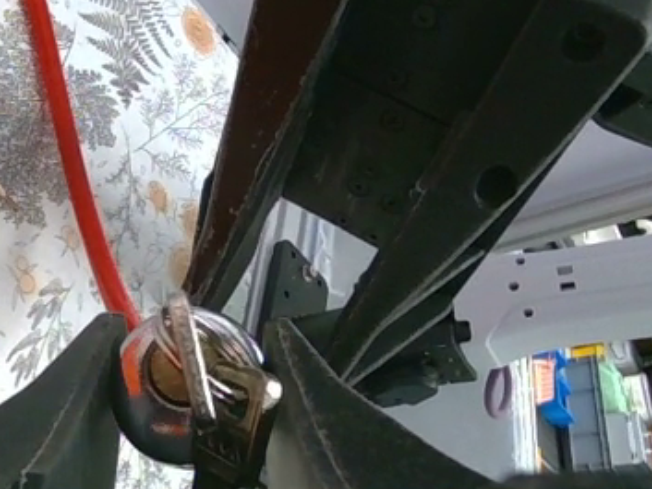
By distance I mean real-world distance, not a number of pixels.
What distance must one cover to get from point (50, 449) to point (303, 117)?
0.405 ft

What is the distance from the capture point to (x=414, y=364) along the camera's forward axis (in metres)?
0.51

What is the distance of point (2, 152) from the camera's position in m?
0.42

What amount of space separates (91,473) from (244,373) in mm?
35

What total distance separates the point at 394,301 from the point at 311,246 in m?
0.52

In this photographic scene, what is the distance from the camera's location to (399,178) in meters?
0.21

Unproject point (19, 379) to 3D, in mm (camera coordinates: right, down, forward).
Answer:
(-157, 69, 389)

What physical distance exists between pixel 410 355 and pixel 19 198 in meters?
0.26

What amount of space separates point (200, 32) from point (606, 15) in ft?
1.72

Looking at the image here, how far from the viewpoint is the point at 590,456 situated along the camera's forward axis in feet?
13.03

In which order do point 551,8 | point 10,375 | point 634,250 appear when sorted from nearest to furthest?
point 551,8, point 10,375, point 634,250

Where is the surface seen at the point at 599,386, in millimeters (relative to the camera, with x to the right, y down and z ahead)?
(1306, 690, 4117)

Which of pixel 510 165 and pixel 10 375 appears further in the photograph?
pixel 10 375

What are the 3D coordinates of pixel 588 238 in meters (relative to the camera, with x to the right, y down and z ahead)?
(0.261, -0.006, 0.854)

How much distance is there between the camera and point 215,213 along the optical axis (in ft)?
0.59

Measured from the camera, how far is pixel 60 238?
43.9 cm

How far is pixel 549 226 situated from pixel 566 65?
720 mm

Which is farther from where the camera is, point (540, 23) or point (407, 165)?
point (407, 165)

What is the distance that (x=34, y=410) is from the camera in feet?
0.30

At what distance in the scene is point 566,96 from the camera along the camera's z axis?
0.538 ft

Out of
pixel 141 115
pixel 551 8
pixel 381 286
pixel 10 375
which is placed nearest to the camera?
pixel 551 8

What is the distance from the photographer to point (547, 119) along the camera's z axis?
0.17 metres
